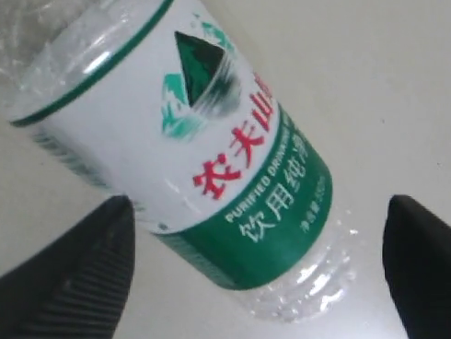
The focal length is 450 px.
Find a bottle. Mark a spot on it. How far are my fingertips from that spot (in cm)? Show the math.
Where the fingertips would meet: at (264, 227), depth ≈ 12.0 cm
Bottle: at (100, 56), depth ≈ 10.5 cm
Forward = object depth - fingertip depth = 10.5 - 12.0 = -1.5 cm
Right of the fingertips ≈ -3.7 cm
Down from the fingertips ≈ -4.3 cm
Distance = √(forward² + right² + down²) = √((-1.5)² + (-3.7)² + (-4.3)²) = 5.9 cm
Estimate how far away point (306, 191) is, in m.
0.15
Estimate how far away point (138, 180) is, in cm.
12.0
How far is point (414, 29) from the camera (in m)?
0.23
